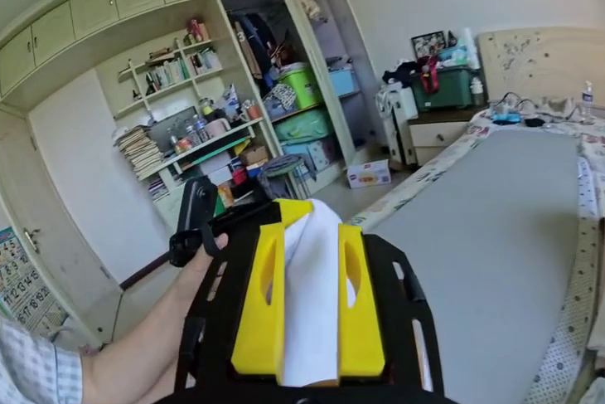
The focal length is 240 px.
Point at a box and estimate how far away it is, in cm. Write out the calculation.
Pixel: (368, 174)
Edges: (347, 177), (389, 171)
Size in pixels = sqrt((389 - 347)^2 + (177 - 171)^2) = 42 px
Physical size: about 56.4 cm
Depth = focal length * physical size / size in pixels = 240 * 56.4 / 42 = 322.3 cm
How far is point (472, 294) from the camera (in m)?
0.51
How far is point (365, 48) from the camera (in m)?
2.97
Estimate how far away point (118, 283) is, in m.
3.08
